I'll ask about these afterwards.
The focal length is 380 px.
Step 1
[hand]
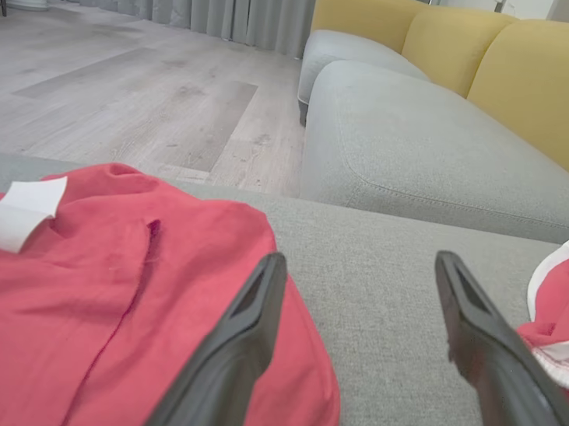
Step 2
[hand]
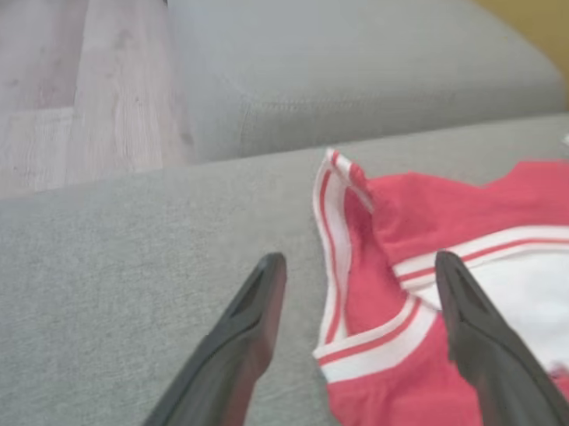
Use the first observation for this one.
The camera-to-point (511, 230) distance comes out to 0.5 m.
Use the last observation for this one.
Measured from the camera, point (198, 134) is 0.6 m away.
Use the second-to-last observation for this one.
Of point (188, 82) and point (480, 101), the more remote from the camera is point (188, 82).
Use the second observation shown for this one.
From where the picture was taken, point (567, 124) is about 0.4 m away.
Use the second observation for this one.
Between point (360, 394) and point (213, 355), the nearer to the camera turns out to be point (213, 355).
